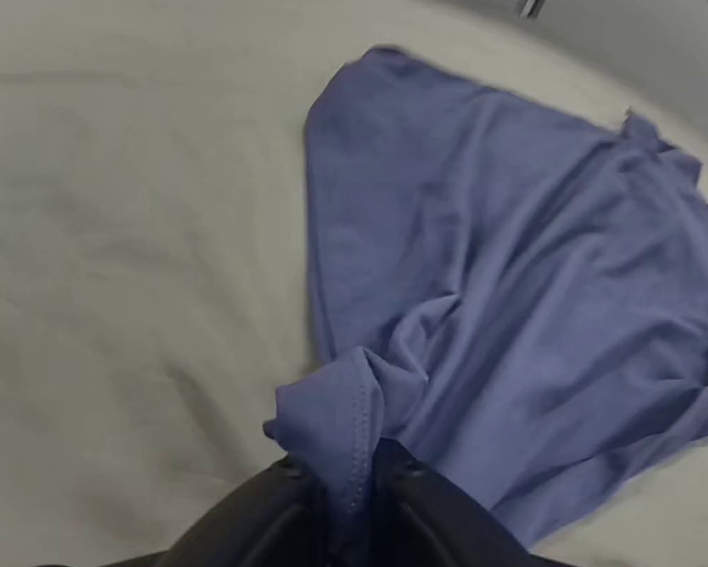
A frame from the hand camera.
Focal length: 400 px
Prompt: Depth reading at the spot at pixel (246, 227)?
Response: 200 millimetres

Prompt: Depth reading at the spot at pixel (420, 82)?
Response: 315 millimetres

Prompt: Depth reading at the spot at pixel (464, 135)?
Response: 295 millimetres

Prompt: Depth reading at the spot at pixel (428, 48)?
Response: 390 millimetres

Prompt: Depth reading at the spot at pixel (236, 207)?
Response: 204 millimetres

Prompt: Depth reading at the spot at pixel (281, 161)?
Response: 230 millimetres

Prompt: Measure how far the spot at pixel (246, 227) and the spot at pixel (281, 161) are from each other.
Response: 55 millimetres

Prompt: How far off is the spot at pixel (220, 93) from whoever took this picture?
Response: 250 millimetres

